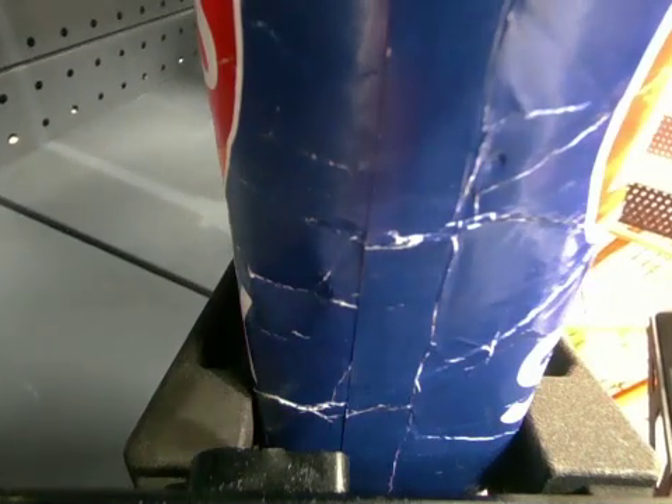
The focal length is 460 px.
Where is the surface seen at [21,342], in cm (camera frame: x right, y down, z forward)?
(-12.4, 3.6, 17.6)

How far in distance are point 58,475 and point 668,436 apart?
1.546ft

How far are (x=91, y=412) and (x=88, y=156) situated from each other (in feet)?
0.59

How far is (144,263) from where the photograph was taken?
0.22 metres

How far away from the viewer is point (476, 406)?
2.87 inches

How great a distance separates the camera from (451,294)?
0.195ft

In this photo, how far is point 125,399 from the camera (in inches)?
6.72

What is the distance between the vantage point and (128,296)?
20.6cm

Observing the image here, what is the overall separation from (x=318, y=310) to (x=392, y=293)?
1.1cm

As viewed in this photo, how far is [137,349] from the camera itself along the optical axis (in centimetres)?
18.7

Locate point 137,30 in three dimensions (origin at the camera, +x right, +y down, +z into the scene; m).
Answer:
(-0.144, -0.162, 0.330)

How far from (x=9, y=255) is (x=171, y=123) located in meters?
0.15

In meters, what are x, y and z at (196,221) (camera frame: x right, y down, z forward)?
(-0.077, -0.017, 0.253)

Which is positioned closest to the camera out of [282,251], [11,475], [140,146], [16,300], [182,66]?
[282,251]

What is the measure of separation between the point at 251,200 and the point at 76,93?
12.02 inches

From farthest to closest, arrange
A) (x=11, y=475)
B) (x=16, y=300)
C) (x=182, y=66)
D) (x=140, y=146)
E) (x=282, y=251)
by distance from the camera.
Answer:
(x=182, y=66)
(x=140, y=146)
(x=16, y=300)
(x=11, y=475)
(x=282, y=251)

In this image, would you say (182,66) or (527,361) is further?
(182,66)

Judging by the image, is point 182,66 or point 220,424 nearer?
point 220,424

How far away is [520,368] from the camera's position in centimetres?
7.0

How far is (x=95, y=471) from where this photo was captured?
150 millimetres

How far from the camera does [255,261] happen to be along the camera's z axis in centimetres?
6.2

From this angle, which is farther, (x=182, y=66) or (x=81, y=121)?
(x=182, y=66)

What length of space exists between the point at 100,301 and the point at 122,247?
0.121 feet
